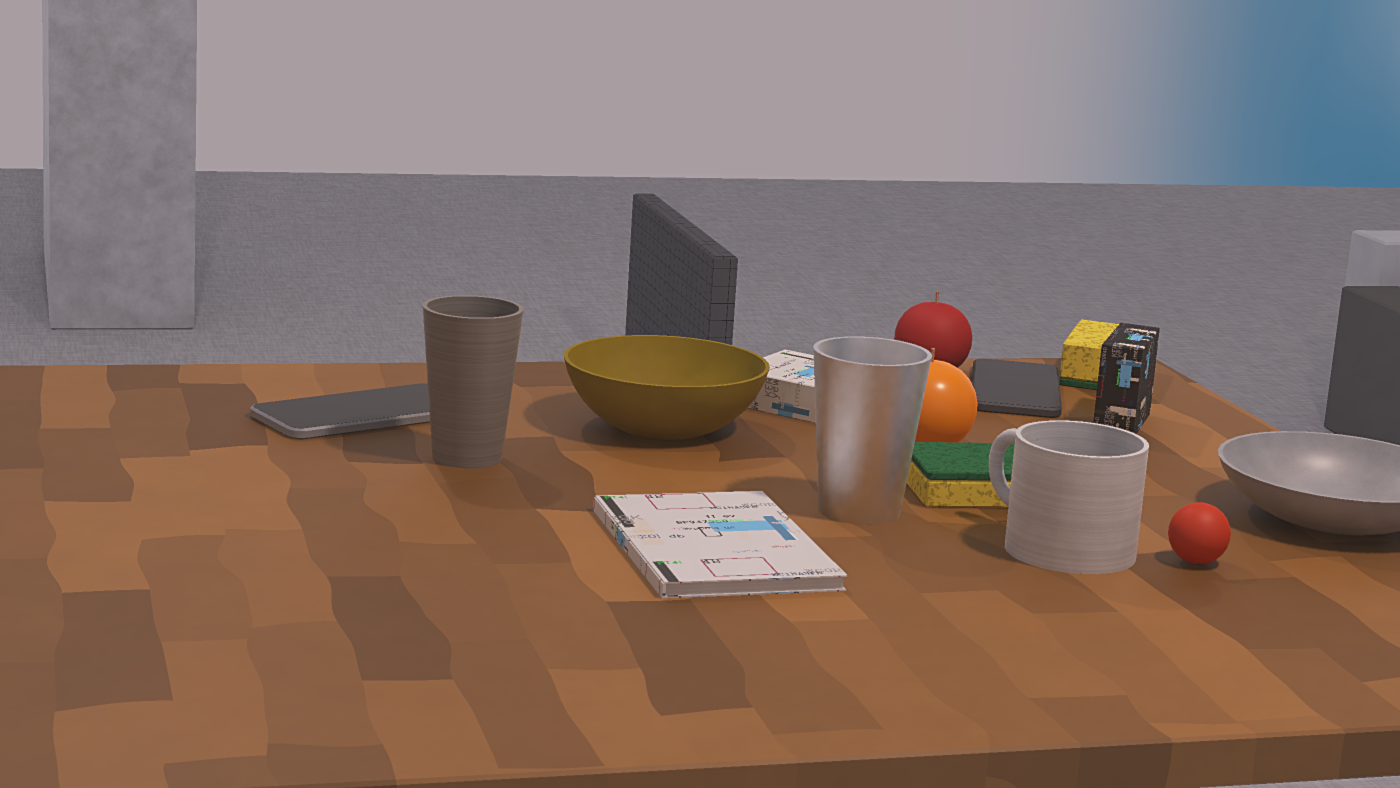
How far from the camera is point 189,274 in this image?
15.034 feet

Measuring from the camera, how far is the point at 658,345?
74.04 inches

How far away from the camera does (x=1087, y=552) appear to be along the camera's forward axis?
5.089ft

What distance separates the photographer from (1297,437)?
5.816ft

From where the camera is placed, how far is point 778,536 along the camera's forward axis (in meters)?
1.557

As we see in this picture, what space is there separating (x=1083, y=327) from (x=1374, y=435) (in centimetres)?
236.4

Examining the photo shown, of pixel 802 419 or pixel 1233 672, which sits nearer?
pixel 1233 672

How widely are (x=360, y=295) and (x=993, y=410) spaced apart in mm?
3193

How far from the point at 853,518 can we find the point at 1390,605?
1.136 ft

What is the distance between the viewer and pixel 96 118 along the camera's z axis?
175.65 inches

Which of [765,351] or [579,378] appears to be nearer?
[579,378]

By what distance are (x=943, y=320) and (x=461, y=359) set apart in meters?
0.493

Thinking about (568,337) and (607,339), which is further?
(568,337)

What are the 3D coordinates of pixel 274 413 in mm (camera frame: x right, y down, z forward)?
(-306, 14, 1764)

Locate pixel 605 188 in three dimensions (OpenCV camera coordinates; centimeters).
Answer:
(-24.3, -52.9, 631.0)

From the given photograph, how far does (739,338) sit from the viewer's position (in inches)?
189.67

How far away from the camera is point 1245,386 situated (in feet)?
15.412
